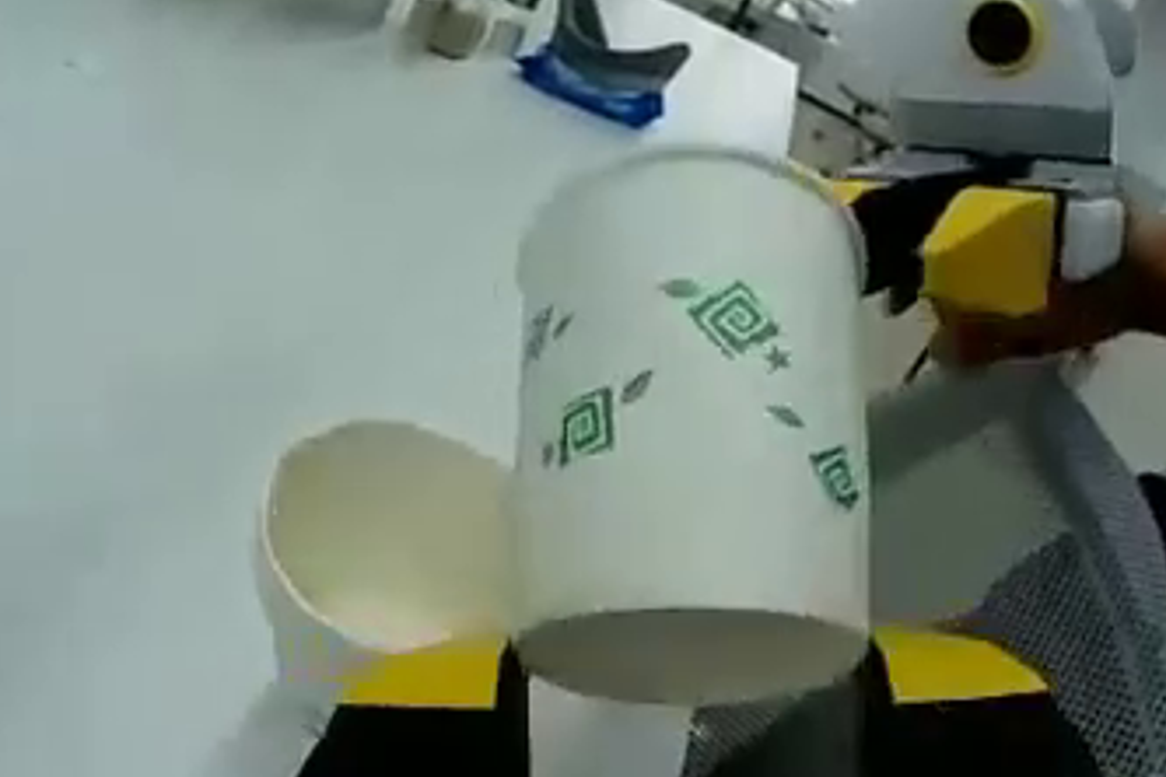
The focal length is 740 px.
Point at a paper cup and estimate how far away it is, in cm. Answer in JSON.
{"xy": [691, 414], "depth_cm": 9.2}
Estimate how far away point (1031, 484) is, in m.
0.30
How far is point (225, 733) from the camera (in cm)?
17.5
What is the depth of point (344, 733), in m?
0.07
